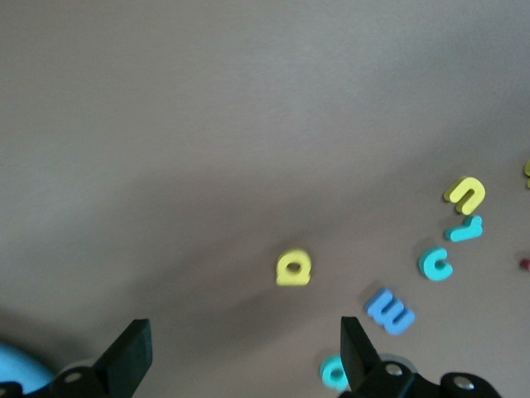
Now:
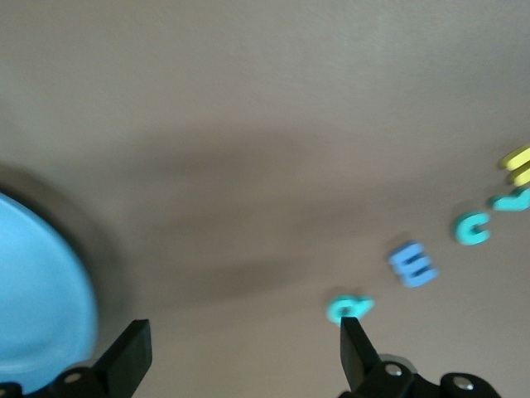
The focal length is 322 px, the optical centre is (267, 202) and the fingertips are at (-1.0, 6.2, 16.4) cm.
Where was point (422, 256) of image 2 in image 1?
[397, 300]
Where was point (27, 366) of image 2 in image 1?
out of view
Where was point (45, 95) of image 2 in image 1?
out of view
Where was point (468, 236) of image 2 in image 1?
[435, 272]
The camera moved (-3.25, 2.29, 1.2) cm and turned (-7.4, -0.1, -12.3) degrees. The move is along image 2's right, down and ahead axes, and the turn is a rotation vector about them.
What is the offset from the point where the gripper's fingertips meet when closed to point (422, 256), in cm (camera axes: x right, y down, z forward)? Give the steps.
Same point in image 1: (397, 300)
Lens distortion: small
With the camera's turn undone = (397, 300) rotated by (7.4, 0.1, 12.3) degrees = (374, 281)
Shift in x = 374 - 422 = -48 px
Pixels from centre = 374 - 267 = 107 px
Depth = (focal length * move right - pixels from centre * move ahead) / shift = (322 * (-3.25) - 107 * 1.2) / (-48) = (-1046.5 - 128.4) / (-48) = -1174.9 / (-48) = 24.5 cm
Right of the camera ~ 12.0 cm
Down from the camera ~ 4.1 cm
Offset = (right, down, depth) - fingertips = (12.0, 4.1, 24.5) - (-1.0, 6.2, 16.4) = (13.0, -2.1, 8.1) cm
If I closed now, would that point be between the fingertips? no
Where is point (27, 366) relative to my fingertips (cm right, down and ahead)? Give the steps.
Same point in image 1: out of view, so can't triangulate
Depth ~ 26.8 cm
Right of the camera ~ -20.2 cm
Down from the camera ~ 13.8 cm
Offset = (right, down, depth) - fingertips = (-20.2, 13.8, 26.8) - (-1.0, 6.2, 16.4) = (-19.2, 7.6, 10.4) cm
If I closed now, would that point be between the fingertips? no
